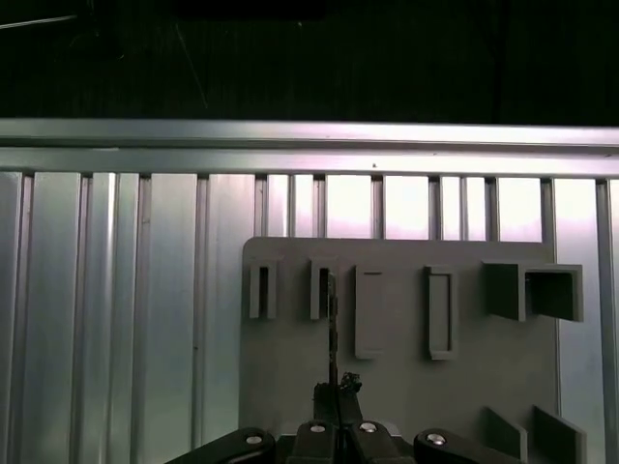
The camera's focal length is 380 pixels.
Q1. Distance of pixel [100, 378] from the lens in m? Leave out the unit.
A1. 0.250

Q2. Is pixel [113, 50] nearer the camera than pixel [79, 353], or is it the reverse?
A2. pixel [79, 353]

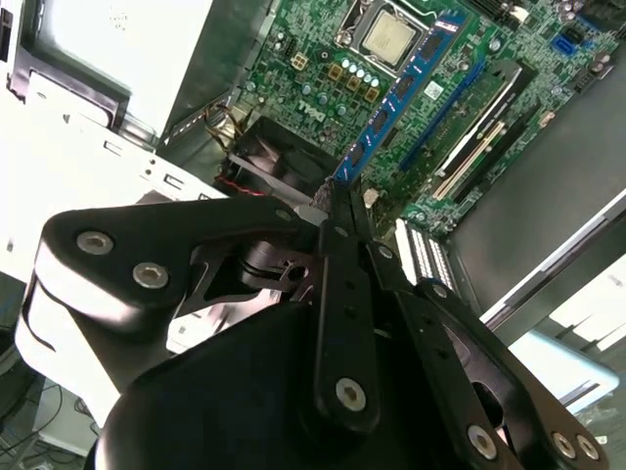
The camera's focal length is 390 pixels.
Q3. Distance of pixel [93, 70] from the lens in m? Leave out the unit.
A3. 0.210

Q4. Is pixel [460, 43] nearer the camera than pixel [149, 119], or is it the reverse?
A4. pixel [149, 119]

